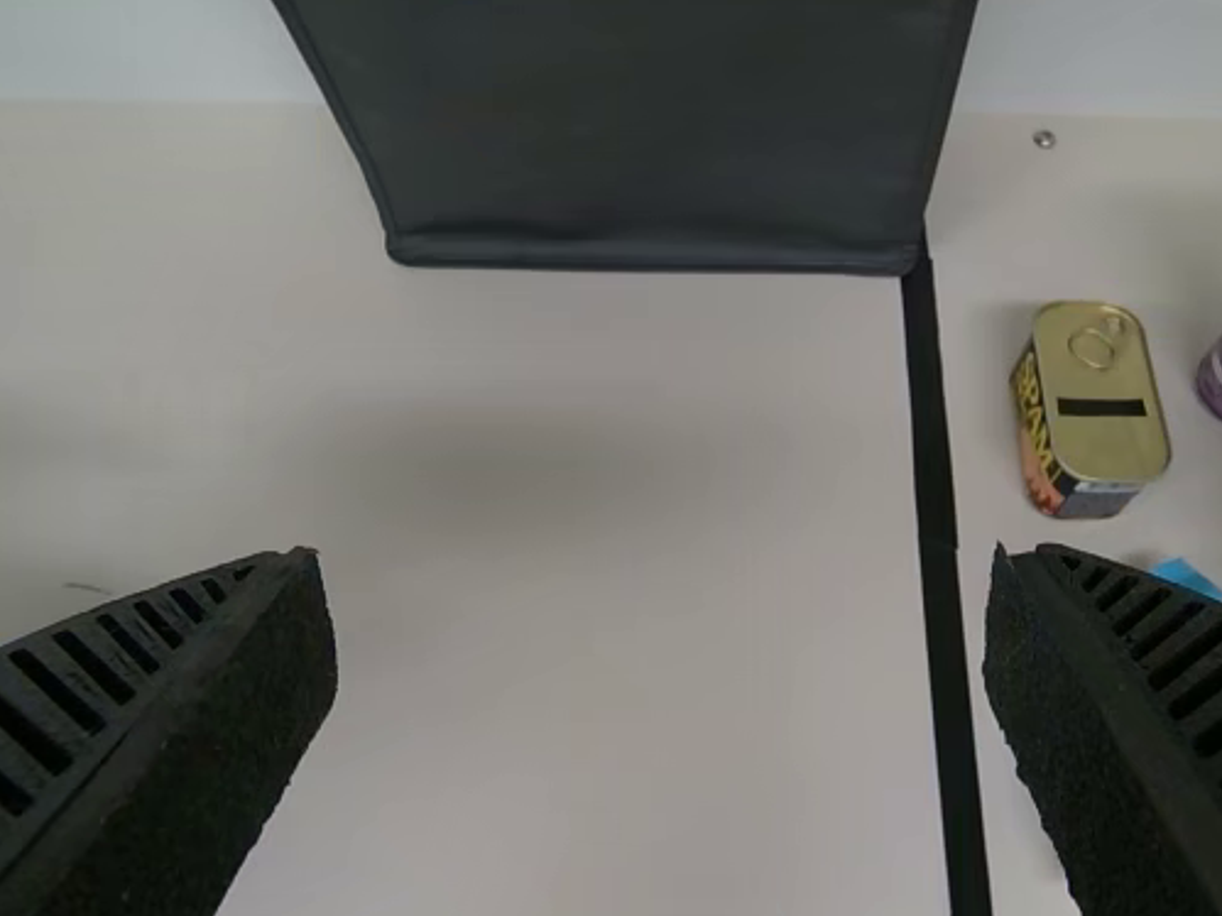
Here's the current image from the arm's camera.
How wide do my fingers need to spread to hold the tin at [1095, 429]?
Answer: 0.064 meters.
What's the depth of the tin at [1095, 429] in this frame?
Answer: 0.451 meters.
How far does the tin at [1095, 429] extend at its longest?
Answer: 0.110 meters.
